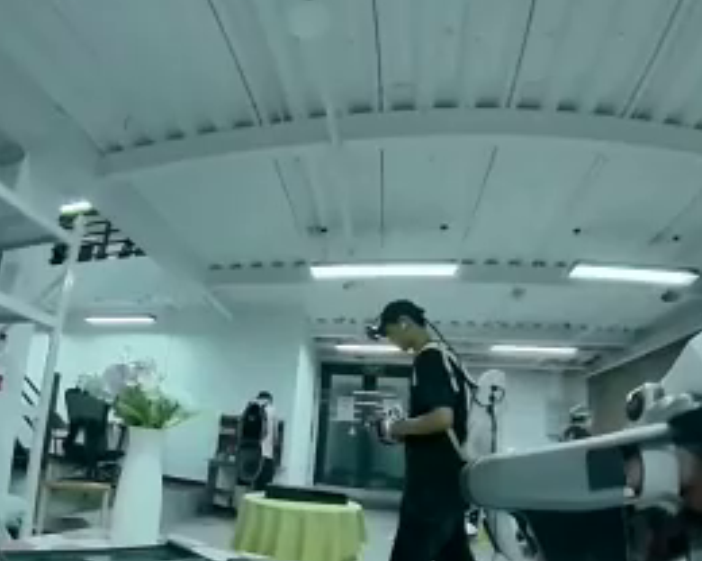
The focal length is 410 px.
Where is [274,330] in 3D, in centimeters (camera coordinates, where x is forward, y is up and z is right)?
(497.8, -60.5, -92.7)

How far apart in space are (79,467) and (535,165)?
14.466ft

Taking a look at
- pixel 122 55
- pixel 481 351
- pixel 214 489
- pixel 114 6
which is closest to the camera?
pixel 114 6

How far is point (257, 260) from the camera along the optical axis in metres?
4.23

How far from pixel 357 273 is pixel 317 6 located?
2175 mm

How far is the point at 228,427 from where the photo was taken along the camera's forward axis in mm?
4368

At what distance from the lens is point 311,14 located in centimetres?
157.6

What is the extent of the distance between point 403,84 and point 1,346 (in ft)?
8.20

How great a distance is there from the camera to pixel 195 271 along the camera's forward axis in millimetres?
4131

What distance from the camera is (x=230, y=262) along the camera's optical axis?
4.28 m

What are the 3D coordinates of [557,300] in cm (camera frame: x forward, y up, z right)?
(504.8, -17.8, 249.3)

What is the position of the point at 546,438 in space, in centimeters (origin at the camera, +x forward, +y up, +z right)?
(562.4, -208.5, 287.2)

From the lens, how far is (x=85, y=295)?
4550mm

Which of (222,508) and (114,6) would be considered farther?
(222,508)

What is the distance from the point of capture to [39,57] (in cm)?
174.9

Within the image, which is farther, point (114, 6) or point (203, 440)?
point (203, 440)

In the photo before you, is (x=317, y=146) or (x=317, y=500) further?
(x=317, y=146)

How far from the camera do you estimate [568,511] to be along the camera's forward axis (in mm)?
167

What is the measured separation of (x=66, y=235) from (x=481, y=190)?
2.80 metres

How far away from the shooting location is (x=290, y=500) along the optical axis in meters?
1.94

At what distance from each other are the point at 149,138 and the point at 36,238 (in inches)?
47.47

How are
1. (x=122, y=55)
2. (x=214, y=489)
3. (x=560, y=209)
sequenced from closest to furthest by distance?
(x=122, y=55) → (x=560, y=209) → (x=214, y=489)

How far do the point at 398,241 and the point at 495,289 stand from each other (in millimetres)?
1580
